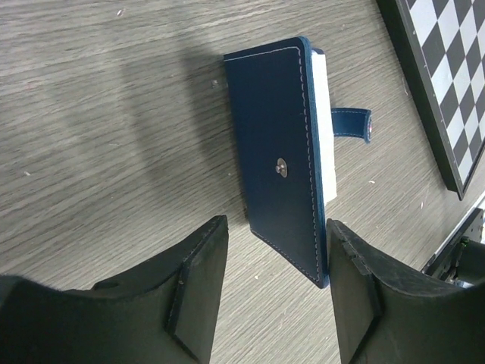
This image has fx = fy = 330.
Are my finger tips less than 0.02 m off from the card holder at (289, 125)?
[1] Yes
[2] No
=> [2] No
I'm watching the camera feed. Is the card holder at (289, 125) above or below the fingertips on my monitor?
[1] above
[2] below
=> [1] above
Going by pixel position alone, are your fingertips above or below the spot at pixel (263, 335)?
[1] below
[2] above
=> [2] above
